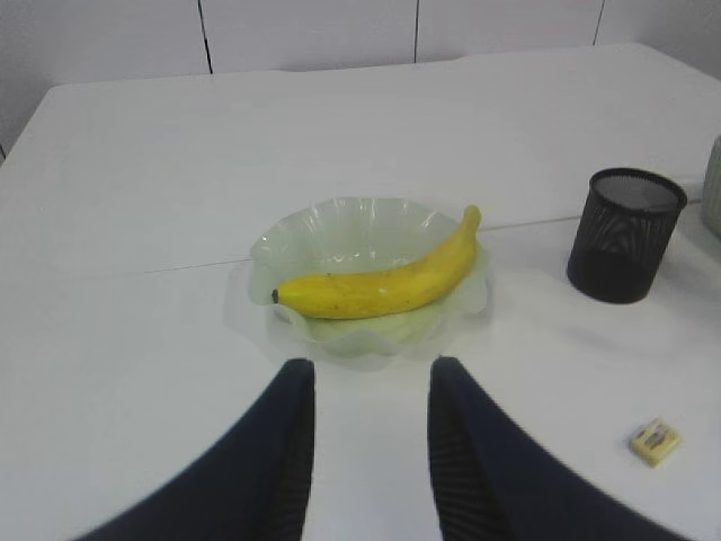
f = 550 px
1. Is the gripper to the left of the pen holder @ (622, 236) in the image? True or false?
true
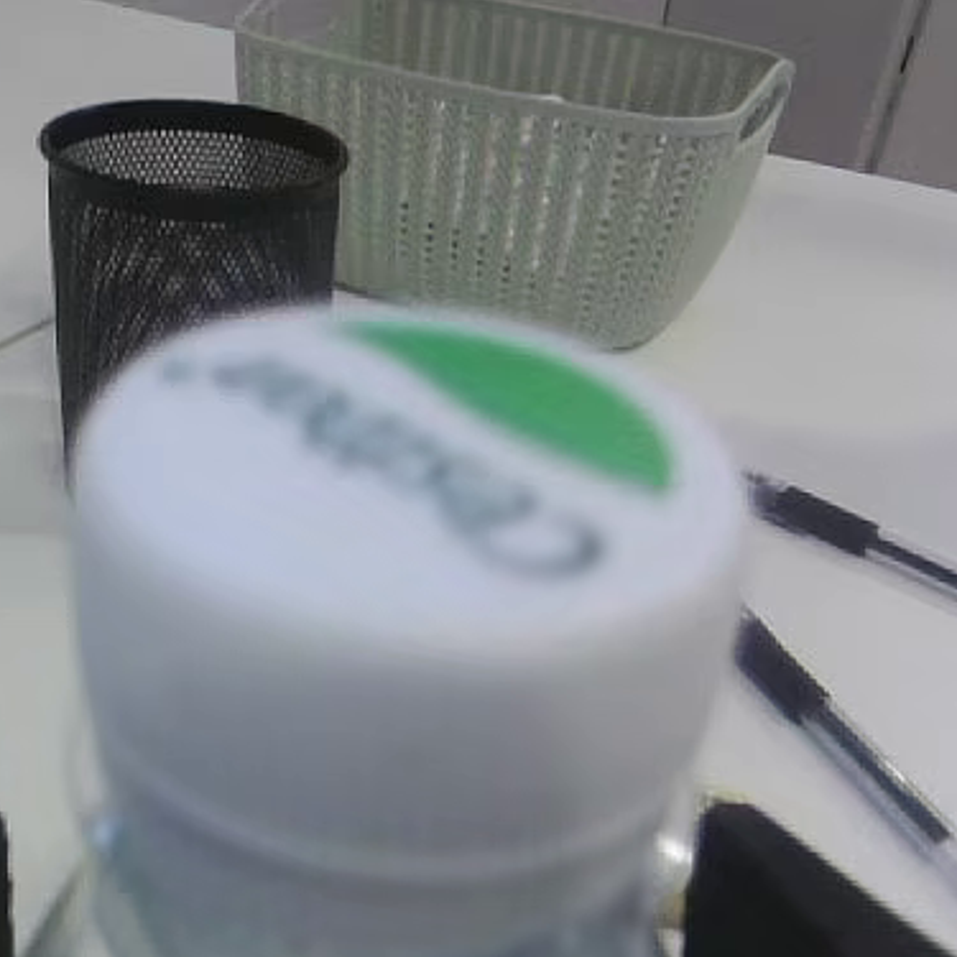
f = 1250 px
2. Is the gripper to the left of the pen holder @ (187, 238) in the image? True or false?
false
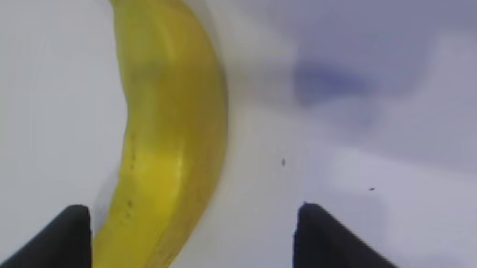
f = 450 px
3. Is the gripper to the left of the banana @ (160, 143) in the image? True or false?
false
